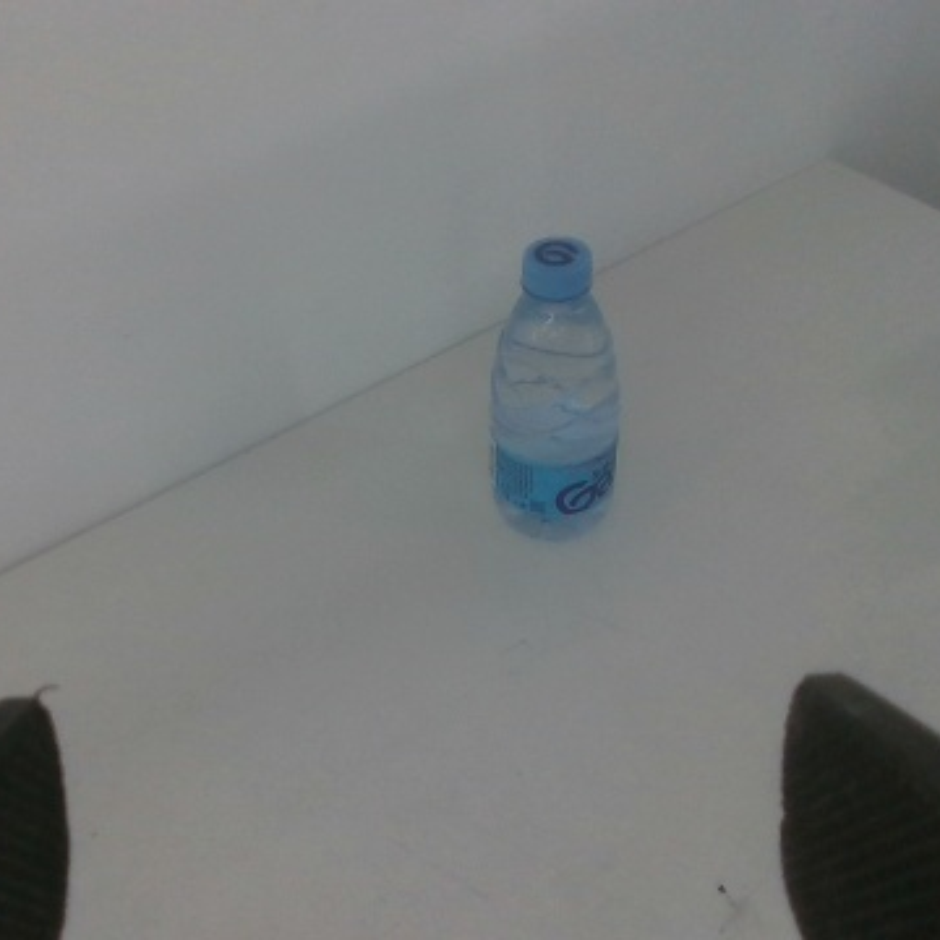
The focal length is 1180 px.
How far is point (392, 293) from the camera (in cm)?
70.2
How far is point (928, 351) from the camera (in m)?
0.714
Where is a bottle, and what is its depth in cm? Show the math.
Location: (554, 395)
Edge pixels: (492, 389), (617, 389)
Span in the image = 617 - 492 = 125 px
True span ≈ 6.1 cm
Depth = focal length * true span / span in the image = 1180 * 6.1 / 125 = 57.6 cm
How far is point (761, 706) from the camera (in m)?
0.545
